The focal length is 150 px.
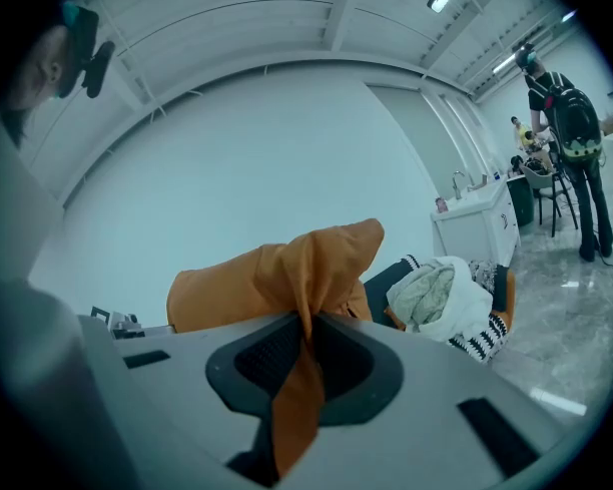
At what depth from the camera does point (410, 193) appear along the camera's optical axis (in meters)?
1.04

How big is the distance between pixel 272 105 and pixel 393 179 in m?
1.15

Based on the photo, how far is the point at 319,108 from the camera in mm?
995

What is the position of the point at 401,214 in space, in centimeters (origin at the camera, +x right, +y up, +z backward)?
(71.5, 22.3, -101.3)

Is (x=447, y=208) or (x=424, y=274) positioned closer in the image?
(x=424, y=274)

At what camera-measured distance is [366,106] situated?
105.4 centimetres

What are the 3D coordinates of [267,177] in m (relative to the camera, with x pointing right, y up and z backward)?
(-0.254, 0.435, -0.920)

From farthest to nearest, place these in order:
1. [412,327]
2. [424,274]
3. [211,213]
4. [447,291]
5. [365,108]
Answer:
1. [365,108]
2. [211,213]
3. [424,274]
4. [412,327]
5. [447,291]

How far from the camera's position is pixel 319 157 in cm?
96.5

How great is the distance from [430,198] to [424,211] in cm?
16.8

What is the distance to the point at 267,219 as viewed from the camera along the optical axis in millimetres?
907

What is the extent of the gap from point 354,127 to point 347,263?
1.38 meters

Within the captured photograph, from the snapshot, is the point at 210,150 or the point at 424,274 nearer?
the point at 424,274

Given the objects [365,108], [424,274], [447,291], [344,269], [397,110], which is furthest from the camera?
[397,110]

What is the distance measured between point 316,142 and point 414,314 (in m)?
1.25

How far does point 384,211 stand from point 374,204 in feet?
0.30

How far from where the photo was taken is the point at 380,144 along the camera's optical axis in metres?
1.03

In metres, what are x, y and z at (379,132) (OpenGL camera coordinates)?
(0.629, 0.976, -1.044)

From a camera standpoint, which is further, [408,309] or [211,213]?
[211,213]

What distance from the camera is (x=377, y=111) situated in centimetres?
106.4

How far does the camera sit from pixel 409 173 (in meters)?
1.05

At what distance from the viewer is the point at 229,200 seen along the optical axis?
2.910ft

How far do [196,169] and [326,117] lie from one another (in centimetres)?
107.0
